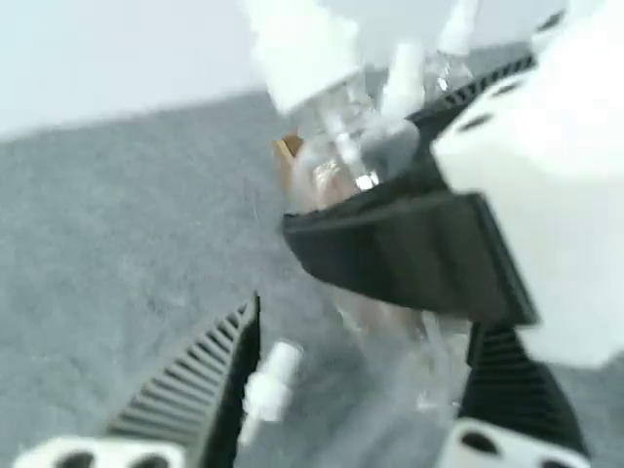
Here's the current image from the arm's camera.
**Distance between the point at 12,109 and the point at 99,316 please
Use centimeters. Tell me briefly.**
Between the point at 12,109 and the point at 99,316, the distance is 23.8 cm.

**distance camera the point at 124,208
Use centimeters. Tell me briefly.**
Looking through the camera, the point at 124,208 is about 31.6 cm away.

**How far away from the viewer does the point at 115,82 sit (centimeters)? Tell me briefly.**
The distance between the lens and the point at 115,82 is 39.4 cm.

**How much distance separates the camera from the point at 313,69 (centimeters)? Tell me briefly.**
The distance from the camera to the point at 313,69 is 11.2 cm.

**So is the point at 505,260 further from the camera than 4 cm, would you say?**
yes

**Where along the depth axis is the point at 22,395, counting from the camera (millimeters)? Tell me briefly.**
The depth of the point at 22,395 is 240 mm.

